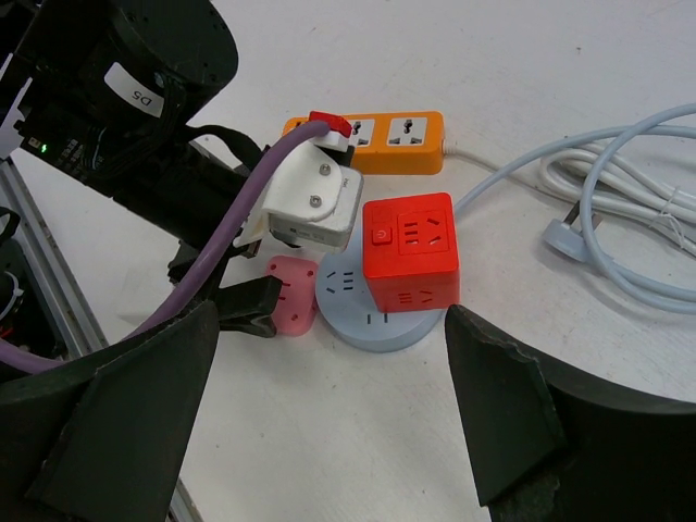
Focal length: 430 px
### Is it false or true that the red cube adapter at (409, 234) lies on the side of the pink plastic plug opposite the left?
true

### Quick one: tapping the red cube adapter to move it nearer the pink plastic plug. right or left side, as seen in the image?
right

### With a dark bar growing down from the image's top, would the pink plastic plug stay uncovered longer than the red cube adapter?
yes

